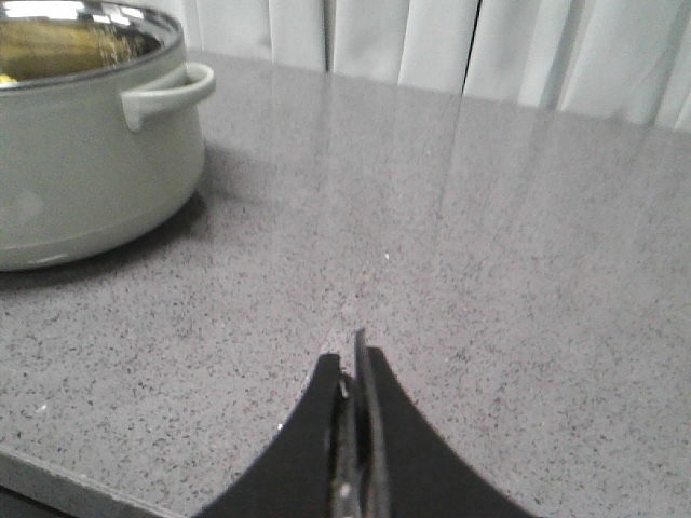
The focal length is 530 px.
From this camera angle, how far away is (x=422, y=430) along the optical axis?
0.081 meters

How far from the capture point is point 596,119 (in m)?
0.686

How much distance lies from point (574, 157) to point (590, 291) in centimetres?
24.7

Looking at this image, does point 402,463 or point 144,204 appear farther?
point 144,204

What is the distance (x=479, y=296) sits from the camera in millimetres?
380

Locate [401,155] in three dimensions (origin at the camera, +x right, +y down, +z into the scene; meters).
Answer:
(0.062, -0.096, 0.565)

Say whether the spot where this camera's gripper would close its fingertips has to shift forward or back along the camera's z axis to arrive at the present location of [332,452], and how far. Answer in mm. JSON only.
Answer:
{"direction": "back", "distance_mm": 40}

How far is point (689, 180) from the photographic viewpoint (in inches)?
21.89

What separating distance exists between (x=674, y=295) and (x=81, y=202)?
1.382 ft

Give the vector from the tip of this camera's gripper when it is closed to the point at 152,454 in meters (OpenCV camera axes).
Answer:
(-0.097, 0.071, 0.149)

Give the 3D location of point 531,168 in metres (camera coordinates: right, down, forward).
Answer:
(0.197, -0.081, 0.557)

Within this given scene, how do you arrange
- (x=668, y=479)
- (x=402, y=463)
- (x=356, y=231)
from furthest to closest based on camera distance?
(x=356, y=231), (x=668, y=479), (x=402, y=463)

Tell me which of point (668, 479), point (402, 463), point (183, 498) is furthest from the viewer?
point (668, 479)

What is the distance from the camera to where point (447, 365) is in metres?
0.324

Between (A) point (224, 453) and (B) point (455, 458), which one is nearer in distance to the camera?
(B) point (455, 458)

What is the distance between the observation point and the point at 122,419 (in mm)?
282

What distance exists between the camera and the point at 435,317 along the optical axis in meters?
0.359

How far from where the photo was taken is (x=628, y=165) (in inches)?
22.80

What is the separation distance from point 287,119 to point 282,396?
40.6cm

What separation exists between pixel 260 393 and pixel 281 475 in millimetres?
238

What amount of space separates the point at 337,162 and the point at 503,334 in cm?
26.6

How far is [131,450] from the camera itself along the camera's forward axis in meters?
0.267

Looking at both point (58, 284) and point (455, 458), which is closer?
point (455, 458)

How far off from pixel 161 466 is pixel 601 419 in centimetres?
23.6

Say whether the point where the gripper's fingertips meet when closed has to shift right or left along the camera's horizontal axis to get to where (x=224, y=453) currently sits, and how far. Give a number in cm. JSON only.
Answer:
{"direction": "left", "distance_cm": 6.2}

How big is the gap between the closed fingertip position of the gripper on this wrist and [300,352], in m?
0.214

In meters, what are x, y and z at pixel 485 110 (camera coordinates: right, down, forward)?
(0.184, -0.175, 0.687)
